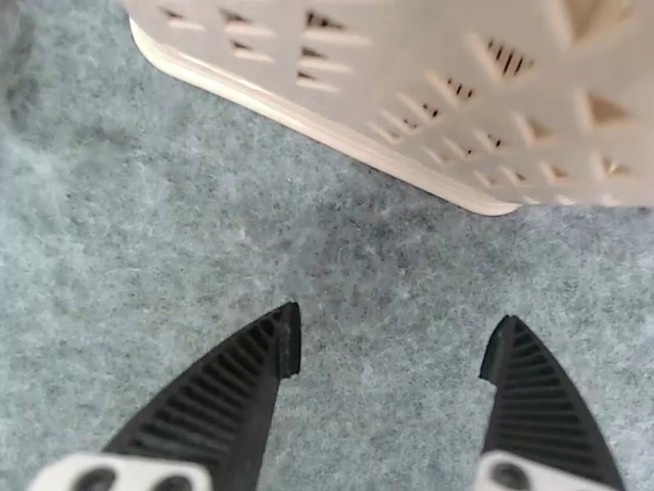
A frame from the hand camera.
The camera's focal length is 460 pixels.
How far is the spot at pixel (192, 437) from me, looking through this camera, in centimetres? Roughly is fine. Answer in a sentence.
The spot at pixel (192, 437) is at a depth of 8 centimetres.

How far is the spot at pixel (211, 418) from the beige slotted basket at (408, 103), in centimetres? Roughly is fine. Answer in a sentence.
A straight line from the spot at pixel (211, 418) to the beige slotted basket at (408, 103) would be 7 centimetres long.

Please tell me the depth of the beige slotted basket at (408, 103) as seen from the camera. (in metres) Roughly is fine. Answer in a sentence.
The camera sees the beige slotted basket at (408, 103) at a depth of 0.10 metres.

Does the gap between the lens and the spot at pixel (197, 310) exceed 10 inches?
no

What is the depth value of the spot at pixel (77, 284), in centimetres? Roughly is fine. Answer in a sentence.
In camera coordinates, the spot at pixel (77, 284) has a depth of 15 centimetres.

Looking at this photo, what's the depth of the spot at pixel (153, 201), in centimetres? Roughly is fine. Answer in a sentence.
Seen from the camera, the spot at pixel (153, 201) lies at a depth of 15 centimetres.

